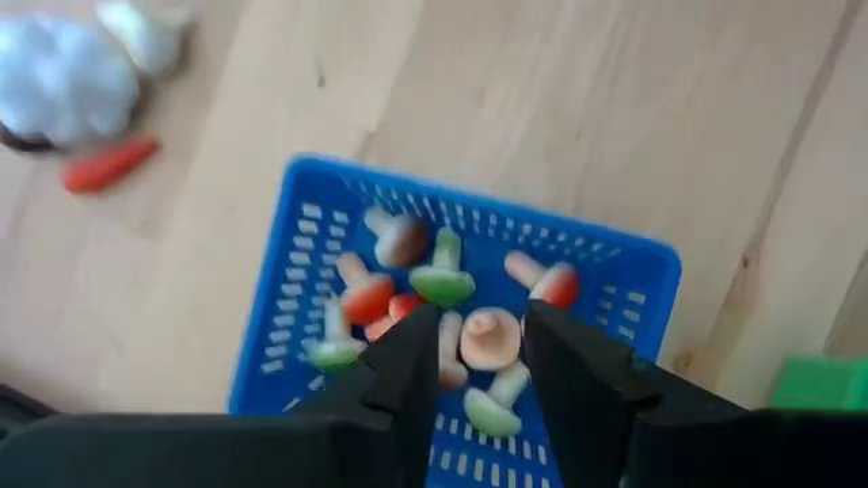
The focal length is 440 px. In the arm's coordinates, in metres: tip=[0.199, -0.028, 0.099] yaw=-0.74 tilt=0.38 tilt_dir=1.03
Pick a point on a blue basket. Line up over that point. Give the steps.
Blue basket: at (628, 266)
Where the gripper would land: (476, 295)
Gap right in the image ≈ 0.061 m
Gap up in the image ≈ 0.014 m
Image right, in the arm's axes = (cos(yaw), sin(yaw)) = (cos(-0.74), sin(-0.74)) = (0.738, -0.674)
Image up, in the arm's axes = (-sin(yaw), cos(yaw)) = (0.674, 0.738)
Move = gap right × image right + gap up × image up = 0.061 × (0.738, -0.674) + 0.014 × (0.674, 0.738) = (0.054, -0.031) m
New position = tip + move = (0.199, -0.028) + (0.054, -0.031) = (0.253, -0.059) m
Distance to move = √(0.054² + (-0.031)²) = 0.062 m
Lined up before moving (within 0.02 m)? 0.062 ≥ 0.02, so no
